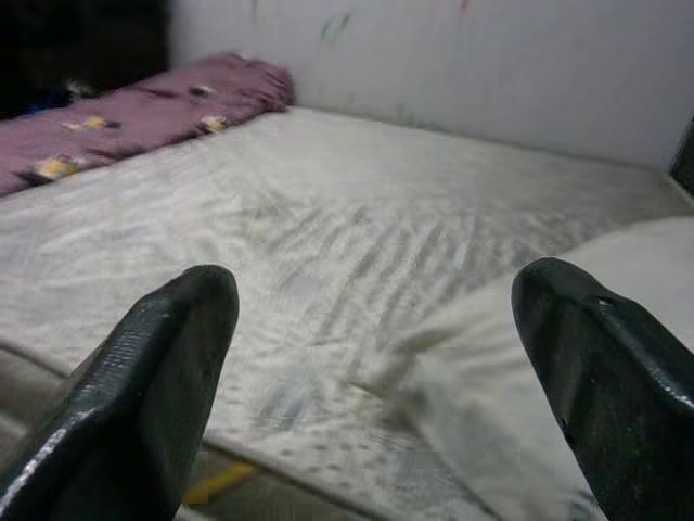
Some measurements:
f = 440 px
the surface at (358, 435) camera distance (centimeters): 40
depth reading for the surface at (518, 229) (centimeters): 84
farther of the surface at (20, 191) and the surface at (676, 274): surface at (20, 191)
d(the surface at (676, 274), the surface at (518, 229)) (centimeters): 47
